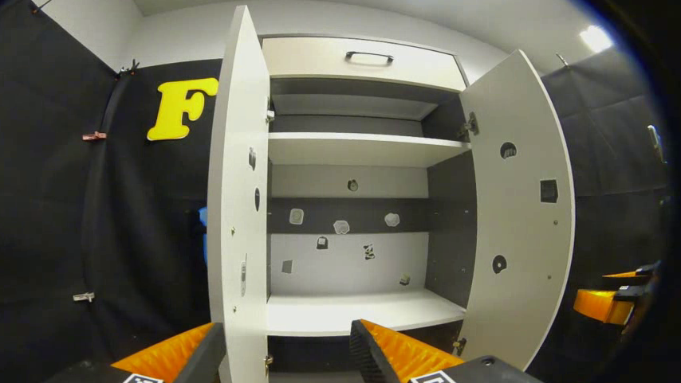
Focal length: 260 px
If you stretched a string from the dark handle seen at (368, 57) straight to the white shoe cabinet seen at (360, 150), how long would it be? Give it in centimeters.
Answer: 26.6 centimeters
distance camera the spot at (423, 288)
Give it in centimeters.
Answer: 77.5 centimeters
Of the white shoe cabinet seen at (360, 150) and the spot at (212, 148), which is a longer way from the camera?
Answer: the white shoe cabinet seen at (360, 150)
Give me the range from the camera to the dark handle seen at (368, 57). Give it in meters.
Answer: 0.539 meters
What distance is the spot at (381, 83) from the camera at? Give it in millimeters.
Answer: 549 millimeters
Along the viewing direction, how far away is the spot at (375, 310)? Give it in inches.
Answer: 23.3 inches
